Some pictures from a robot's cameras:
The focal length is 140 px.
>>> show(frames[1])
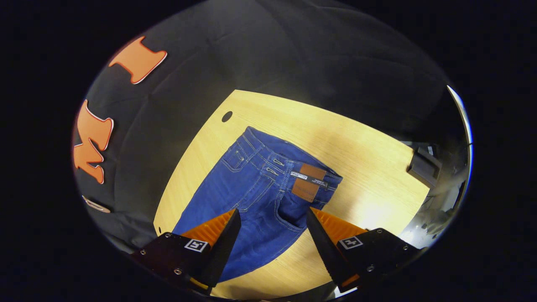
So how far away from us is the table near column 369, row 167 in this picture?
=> 19.2 centimetres
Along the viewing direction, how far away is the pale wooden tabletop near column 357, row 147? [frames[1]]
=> 22.0 centimetres
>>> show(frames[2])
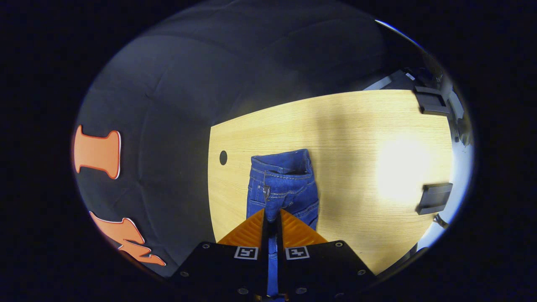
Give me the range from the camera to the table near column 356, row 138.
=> 19.6 centimetres
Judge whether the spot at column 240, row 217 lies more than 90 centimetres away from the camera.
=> No
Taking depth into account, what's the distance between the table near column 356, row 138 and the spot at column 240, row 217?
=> 41.3 centimetres
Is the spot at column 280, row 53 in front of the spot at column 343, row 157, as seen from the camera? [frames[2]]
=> No
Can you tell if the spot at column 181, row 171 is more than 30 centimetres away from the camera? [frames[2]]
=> Yes
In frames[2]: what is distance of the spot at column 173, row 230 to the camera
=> 37.8 centimetres
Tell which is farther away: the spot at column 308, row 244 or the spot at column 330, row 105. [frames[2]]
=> The spot at column 330, row 105
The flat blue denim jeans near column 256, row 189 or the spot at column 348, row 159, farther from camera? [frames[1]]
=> The flat blue denim jeans near column 256, row 189
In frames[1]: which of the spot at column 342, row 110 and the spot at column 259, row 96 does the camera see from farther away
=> The spot at column 342, row 110
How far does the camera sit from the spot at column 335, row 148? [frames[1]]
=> 24.3 centimetres
